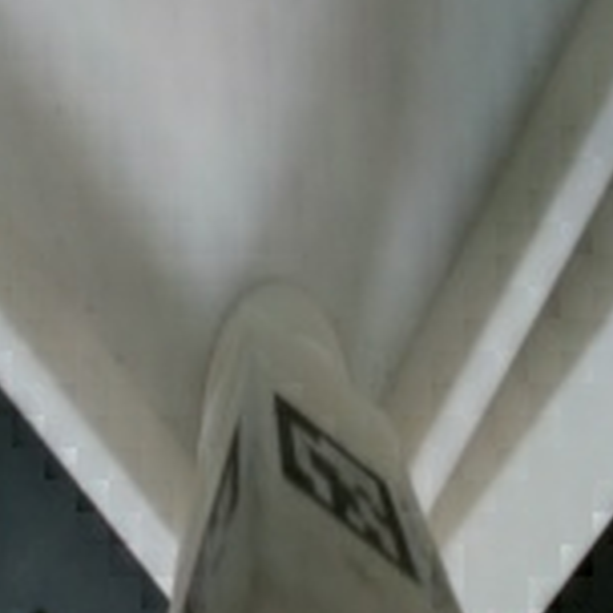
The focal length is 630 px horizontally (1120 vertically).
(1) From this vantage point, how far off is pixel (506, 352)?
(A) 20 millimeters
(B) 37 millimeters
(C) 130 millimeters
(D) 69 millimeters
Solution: (C)
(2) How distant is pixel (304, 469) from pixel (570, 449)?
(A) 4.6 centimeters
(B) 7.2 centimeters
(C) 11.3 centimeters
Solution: (B)
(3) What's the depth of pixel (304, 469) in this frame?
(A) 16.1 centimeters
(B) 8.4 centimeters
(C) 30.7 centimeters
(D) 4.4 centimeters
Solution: (B)
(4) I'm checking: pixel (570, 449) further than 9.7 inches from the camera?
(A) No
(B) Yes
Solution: (A)
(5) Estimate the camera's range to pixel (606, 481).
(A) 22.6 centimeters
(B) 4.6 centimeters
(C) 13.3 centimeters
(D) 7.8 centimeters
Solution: (C)
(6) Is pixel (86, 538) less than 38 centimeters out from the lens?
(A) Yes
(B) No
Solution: (A)
